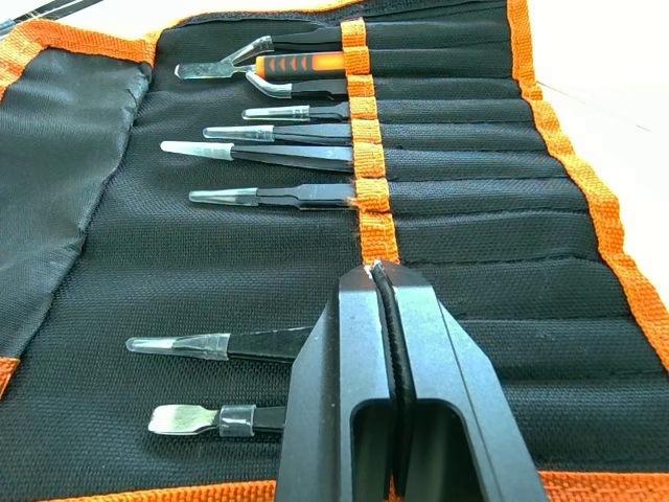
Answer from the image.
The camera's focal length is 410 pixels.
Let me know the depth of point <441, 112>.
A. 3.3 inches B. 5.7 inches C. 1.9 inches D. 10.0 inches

B

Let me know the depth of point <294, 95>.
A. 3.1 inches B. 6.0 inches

B

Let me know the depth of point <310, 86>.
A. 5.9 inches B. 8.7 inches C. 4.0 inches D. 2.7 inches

A

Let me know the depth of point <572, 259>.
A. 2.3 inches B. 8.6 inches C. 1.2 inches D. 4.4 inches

D

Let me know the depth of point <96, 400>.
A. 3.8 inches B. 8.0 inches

A

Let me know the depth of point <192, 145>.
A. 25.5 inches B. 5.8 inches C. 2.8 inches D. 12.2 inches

B

